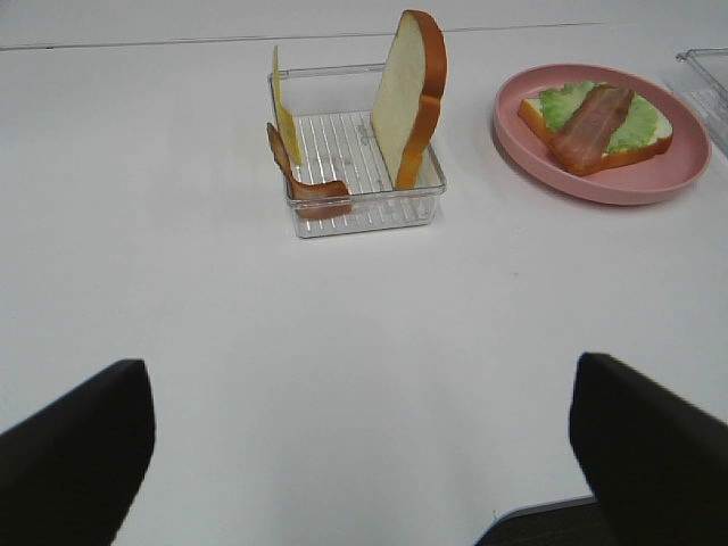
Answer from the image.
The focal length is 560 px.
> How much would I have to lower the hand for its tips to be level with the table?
Roughly 0.249 m
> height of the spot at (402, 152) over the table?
Roughly 0.043 m
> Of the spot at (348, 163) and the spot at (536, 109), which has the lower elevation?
The spot at (348, 163)
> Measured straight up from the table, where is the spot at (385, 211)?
Roughly 0.023 m
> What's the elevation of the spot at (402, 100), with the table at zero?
Roughly 0.074 m
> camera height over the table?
Roughly 0.361 m
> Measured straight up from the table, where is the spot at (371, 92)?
Roughly 0.022 m
